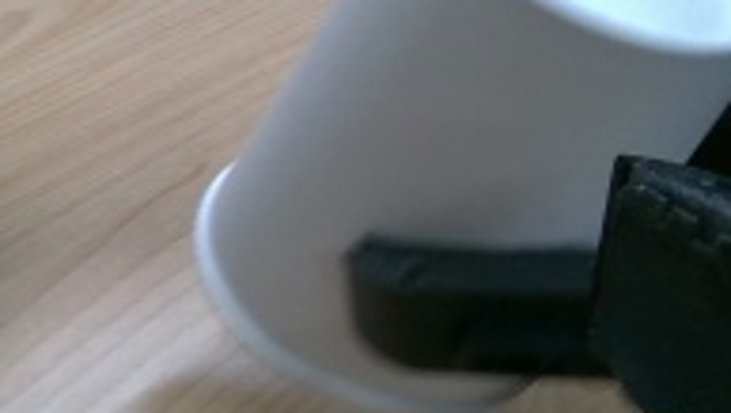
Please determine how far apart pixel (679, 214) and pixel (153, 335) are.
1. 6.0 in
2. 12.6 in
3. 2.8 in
1
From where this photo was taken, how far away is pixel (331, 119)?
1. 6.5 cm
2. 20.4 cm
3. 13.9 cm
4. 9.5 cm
3
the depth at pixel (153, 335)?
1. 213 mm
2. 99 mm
1
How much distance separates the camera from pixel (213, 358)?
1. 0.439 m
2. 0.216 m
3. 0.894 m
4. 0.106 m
2
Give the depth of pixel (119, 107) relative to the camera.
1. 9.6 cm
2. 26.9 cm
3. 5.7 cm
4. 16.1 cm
2
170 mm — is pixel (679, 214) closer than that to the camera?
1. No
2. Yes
2
